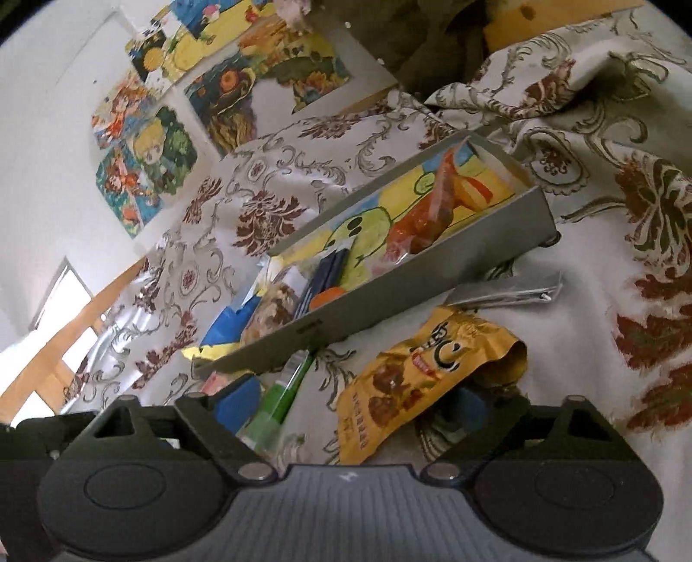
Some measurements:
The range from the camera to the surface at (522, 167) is 0.18 metres.
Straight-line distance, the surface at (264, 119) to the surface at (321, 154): 0.56 metres.
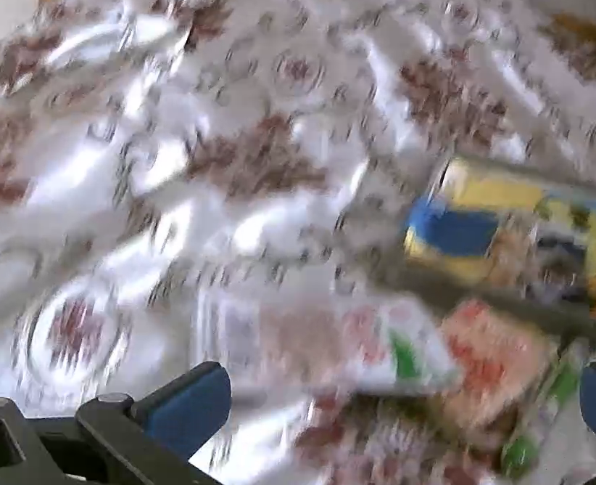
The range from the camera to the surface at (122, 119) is 0.44 metres.
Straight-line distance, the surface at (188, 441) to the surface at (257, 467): 0.15 metres.
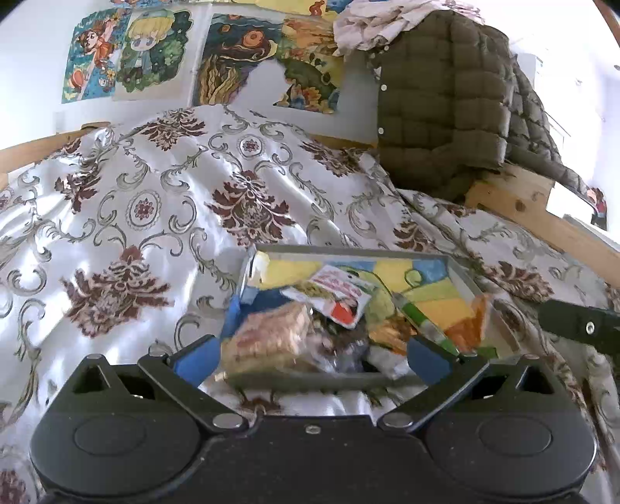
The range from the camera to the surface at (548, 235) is 0.45 metres.
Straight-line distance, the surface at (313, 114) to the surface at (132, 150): 0.69 metres.
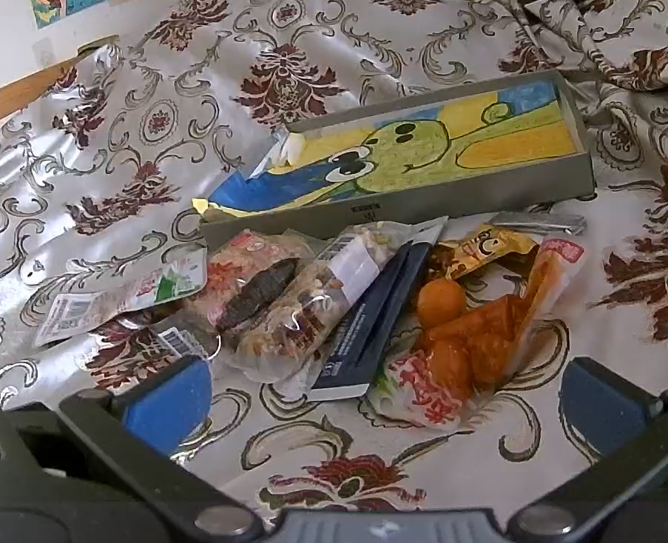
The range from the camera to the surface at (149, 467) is 0.07 metres.
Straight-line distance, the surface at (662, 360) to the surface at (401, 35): 0.65 metres.
